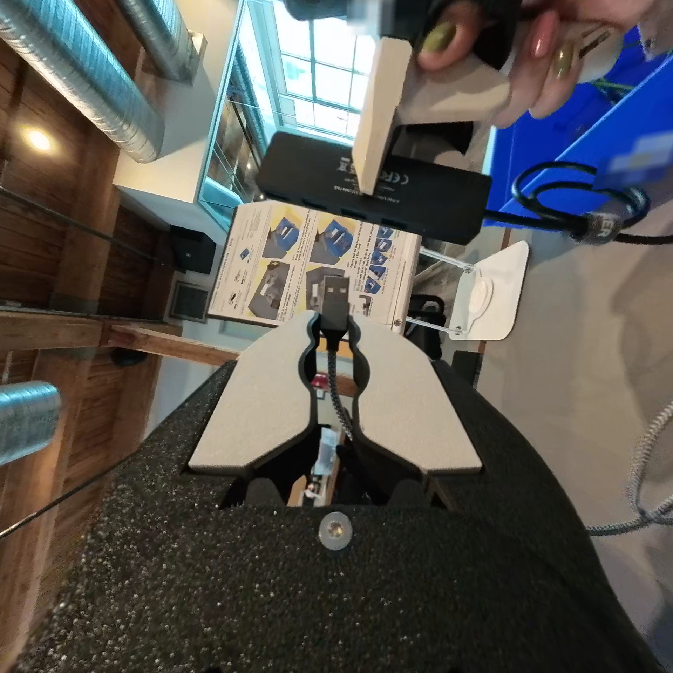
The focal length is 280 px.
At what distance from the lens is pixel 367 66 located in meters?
4.12

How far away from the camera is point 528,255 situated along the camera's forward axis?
44.6 centimetres

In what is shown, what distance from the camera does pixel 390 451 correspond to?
0.07 m

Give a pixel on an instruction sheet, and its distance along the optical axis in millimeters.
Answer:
(291,262), 592 millimeters

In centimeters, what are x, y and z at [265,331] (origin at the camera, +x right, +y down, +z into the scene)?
(-99.9, -6.6, 395.6)

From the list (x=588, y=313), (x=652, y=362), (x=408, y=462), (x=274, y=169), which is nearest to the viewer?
(x=408, y=462)

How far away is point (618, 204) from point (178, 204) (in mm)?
3206

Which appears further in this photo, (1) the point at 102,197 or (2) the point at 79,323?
(1) the point at 102,197

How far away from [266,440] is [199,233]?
403.5 centimetres

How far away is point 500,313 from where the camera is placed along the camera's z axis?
1.583 feet

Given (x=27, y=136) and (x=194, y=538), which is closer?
(x=194, y=538)

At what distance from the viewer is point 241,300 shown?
62.1 cm

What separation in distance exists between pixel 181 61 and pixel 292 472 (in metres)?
3.66

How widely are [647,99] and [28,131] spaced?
11.223 ft

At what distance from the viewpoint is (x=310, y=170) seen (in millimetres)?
135

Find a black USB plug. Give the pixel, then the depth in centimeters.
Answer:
(334, 297), 13.0 centimeters

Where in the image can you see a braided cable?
[338,405]

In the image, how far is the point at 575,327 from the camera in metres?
0.34

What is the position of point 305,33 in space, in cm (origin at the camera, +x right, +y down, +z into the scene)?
(-44.2, -431.2, 402.2)

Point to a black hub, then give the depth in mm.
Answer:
(313, 175), 135 mm

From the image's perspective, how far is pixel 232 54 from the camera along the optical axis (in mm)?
2655
